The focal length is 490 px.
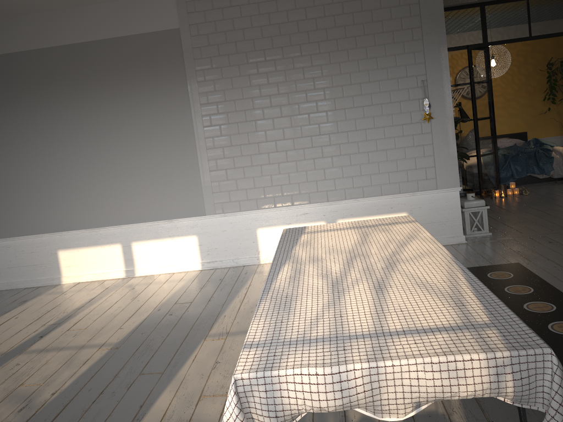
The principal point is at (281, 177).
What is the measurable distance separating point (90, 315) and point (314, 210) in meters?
2.41

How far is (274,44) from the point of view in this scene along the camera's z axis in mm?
5073

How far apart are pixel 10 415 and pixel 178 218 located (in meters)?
2.77

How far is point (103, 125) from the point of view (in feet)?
17.5

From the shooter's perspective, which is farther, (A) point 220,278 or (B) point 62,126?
(B) point 62,126

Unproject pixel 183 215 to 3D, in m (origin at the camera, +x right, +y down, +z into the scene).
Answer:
(-1.08, 0.42, 5.37)

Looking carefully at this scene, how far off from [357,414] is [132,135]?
3.92 meters

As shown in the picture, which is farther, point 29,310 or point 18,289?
point 18,289

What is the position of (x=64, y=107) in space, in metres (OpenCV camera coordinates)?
(-2.38, -0.77, 5.35)

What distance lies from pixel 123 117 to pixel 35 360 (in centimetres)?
268

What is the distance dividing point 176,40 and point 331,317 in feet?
14.0

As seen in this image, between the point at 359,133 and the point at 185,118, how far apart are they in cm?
187

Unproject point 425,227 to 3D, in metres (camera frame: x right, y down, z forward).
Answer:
(1.53, 0.53, 5.17)

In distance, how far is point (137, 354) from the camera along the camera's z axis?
3.36 meters

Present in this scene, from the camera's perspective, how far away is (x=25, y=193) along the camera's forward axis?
5.48m

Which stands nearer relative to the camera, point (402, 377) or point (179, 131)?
point (402, 377)

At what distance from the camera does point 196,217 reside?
5.33 m

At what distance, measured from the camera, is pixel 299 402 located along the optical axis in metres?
1.25

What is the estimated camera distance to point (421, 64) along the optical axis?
16.3ft

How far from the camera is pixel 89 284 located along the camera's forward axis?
537 centimetres

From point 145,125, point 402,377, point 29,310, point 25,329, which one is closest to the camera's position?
point 402,377

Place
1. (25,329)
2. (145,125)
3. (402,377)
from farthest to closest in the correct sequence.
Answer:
(145,125)
(25,329)
(402,377)

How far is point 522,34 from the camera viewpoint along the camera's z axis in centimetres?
753
